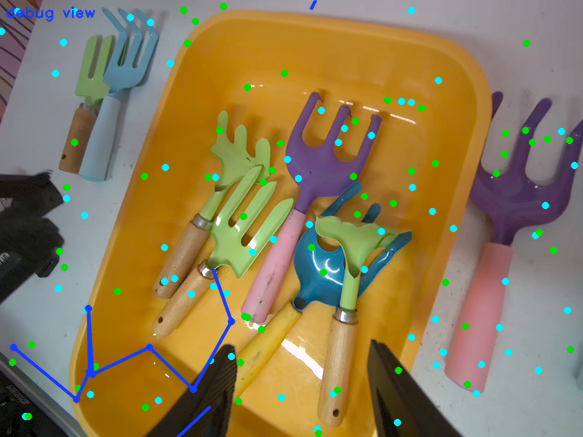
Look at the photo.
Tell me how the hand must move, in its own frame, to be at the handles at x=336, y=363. Right: 2.3 centimetres / down: 10.7 centimetres / forward: 7.1 centimetres.
